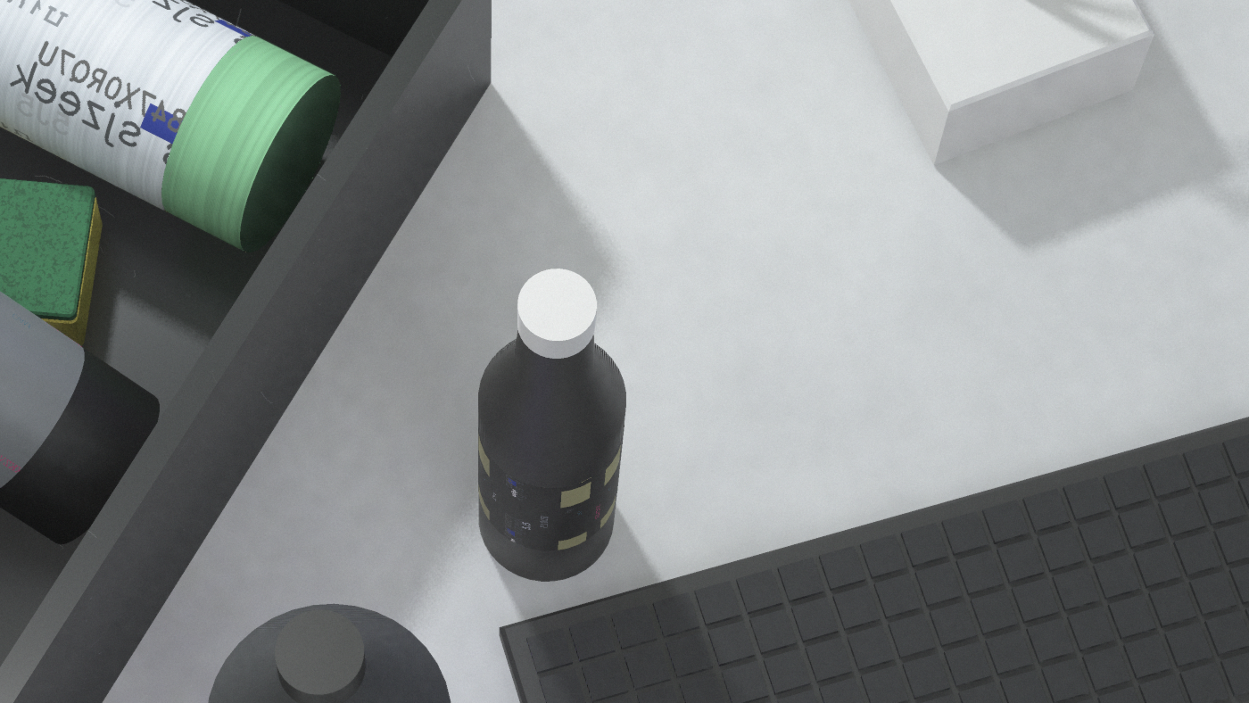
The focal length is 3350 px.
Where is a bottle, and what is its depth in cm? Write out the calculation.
Location: (550, 435)
Edge pixels: (478, 425), (624, 425)
Size in the image = 624 - 478 = 146 px
True size: about 5.8 cm
Distance from the camera = focal length * true size / size in the image = 3350 * 5.8 / 146 = 133.1 cm
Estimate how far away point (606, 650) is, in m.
1.44
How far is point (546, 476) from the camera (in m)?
1.35
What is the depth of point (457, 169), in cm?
154.7
